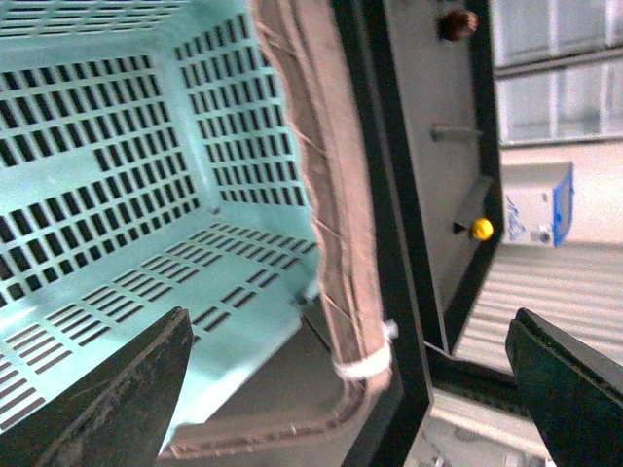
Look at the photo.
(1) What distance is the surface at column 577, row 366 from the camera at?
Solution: That's 8 centimetres.
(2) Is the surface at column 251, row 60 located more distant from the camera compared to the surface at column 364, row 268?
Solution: yep
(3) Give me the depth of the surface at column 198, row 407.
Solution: Somewhere near 23 centimetres.
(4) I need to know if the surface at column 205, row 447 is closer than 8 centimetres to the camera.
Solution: nope
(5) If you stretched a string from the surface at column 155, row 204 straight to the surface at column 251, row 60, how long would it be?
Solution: approx 18 centimetres
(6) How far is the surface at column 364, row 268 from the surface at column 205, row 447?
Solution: approx 13 centimetres
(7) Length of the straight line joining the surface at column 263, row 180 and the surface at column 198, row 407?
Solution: They're about 25 centimetres apart.
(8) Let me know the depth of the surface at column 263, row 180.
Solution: The camera is 42 centimetres from the surface at column 263, row 180.
